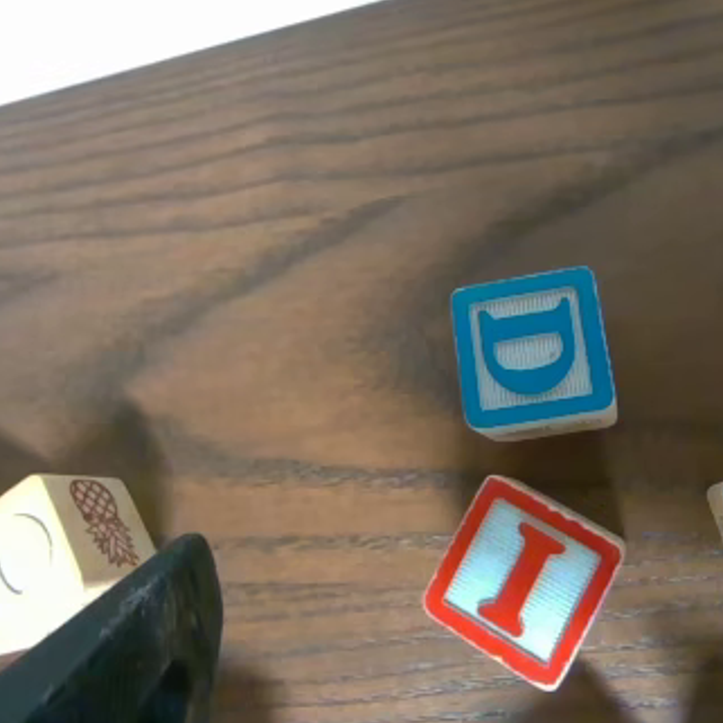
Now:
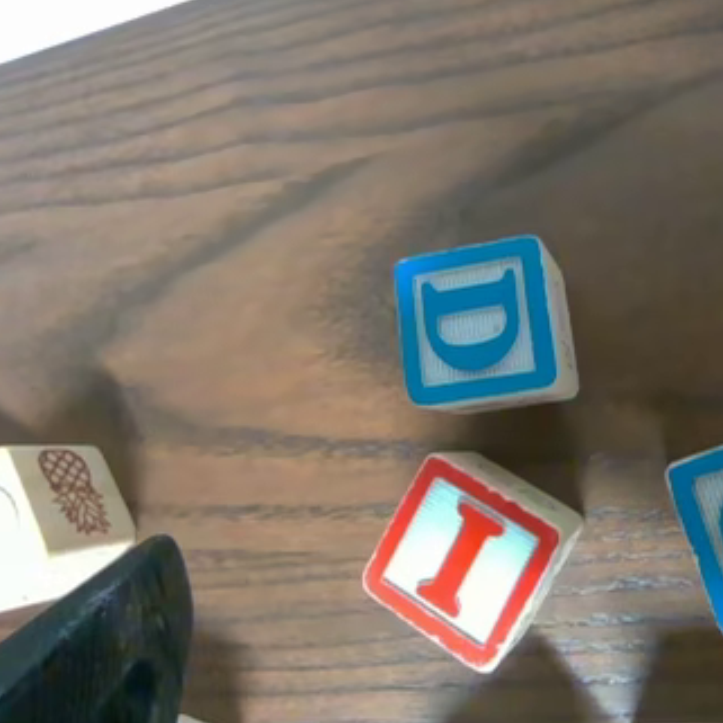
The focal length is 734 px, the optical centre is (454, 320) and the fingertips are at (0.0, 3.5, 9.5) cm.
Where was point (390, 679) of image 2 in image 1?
[432, 710]
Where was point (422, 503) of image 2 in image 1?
[482, 523]
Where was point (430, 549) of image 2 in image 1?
[491, 569]
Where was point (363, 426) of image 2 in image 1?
[402, 456]
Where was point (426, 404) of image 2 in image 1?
[483, 427]
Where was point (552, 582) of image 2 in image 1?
[604, 603]
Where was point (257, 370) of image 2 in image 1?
[293, 401]
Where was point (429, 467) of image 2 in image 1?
[488, 488]
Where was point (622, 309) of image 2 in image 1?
[656, 342]
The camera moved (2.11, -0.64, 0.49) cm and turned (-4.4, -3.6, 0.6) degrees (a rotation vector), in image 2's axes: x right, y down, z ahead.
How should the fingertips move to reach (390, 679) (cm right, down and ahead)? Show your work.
In image 1: (432, 710)
Lens distortion: small
Without the rotation = (432, 710) rotated by (4.4, 3.6, -0.6) degrees = (482, 640)
Shift in x = 482 - 390 = 92 px
Pixels from centre = 482 - 454 = 28 px
Depth = (focal length * move right - pixels from centre * move ahead) / shift = (734 * 2.11 - 28 * 0.49) / 92 = (1548.74 - 13.72) / 92 = 1535.02 / 92 = 16.7 cm
Right of the camera = (x - centre x) * depth / focal length = (390 - 454) * 16.7 / 734 = -1.5 cm
Down from the camera = (y - centre y) * depth / focal length = (679 - 320) * 16.7 / 734 = 8.2 cm
Offset = (right, down, depth) - fingertips = (-1.5, 8.2, 16.7) - (0.0, 3.5, 9.5) = (-1.5, 4.7, 7.2) cm
Between the fingers? no
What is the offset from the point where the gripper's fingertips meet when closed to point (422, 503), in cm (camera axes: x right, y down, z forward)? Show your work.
In image 1: (482, 523)
Lens distortion: small
Without the rotation = (482, 523) rotated by (4.4, 3.6, -0.6) degrees = (529, 464)
Shift in x = 529 - 422 = 107 px
Pixels from centre = 529 - 454 = 75 px
Depth = (focal length * move right - pixels from centre * move ahead) / shift = (734 * 2.11 - 75 * 0.49) / 107 = (1548.74 - 36.75) / 107 = 1511.99 / 107 = 14.1 cm
Right of the camera = (x - centre x) * depth / focal length = (422 - 454) * 14.1 / 734 = -0.6 cm
Down from the camera = (y - centre y) * depth / focal length = (503 - 320) * 14.1 / 734 = 3.5 cm
Offset = (right, down, depth) - fingertips = (-0.6, 3.5, 14.1) - (0.0, 3.5, 9.5) = (-0.6, 0.0, 4.6) cm
Between the fingers? no
